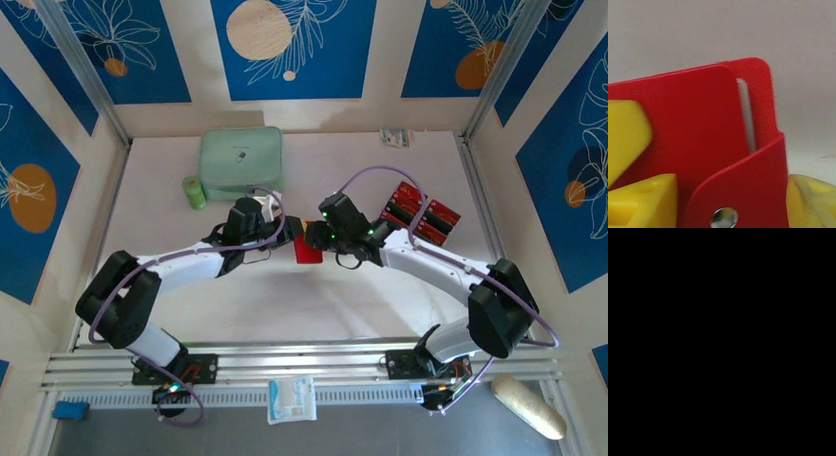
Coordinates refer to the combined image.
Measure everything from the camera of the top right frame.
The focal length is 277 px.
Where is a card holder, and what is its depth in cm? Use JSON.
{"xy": [702, 124], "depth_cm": 9.1}
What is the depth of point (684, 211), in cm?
9.4
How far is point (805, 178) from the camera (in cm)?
8.6
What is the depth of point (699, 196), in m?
0.089
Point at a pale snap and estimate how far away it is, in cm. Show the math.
Position in the image: (724, 219)
Opposite edges: (710, 227), (737, 213)
Size in the image = sqrt((737 - 710)**2 + (227 - 213)**2) = 30 px
Physical size ~ 1.0 cm
Depth = focal length * physical size / size in the image = 277 * 1.0 / 30 = 9.2 cm
